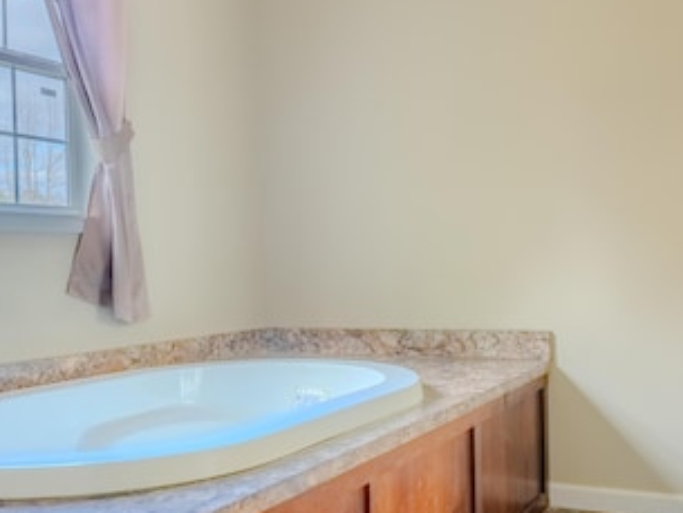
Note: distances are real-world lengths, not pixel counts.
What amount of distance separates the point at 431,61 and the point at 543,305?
1.08 metres

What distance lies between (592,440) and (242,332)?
149 cm

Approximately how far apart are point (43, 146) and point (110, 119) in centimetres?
24

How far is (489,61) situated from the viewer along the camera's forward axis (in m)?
2.93

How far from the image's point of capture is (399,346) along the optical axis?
3082 millimetres

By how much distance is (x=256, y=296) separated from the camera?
11.1 feet

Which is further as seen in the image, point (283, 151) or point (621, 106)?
point (283, 151)

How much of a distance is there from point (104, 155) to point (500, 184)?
1.47 m

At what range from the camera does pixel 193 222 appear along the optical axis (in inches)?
120

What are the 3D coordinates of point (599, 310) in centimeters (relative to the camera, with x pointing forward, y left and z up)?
(272, -94, -20)

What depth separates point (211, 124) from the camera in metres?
3.18

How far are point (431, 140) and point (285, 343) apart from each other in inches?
43.3

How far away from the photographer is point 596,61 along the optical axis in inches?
107

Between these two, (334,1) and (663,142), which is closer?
(663,142)

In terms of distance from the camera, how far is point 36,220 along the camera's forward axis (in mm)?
2405

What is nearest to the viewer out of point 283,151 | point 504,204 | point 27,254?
point 27,254

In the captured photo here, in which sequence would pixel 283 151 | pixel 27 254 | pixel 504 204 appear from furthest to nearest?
1. pixel 283 151
2. pixel 504 204
3. pixel 27 254

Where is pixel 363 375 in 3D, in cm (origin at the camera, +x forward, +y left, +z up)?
(240, -7, -38)

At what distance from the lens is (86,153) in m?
2.61

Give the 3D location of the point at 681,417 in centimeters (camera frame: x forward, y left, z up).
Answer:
(259, -118, -56)

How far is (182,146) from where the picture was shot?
3.01m

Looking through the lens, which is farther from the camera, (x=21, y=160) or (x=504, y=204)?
(x=504, y=204)

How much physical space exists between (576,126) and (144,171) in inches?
63.4
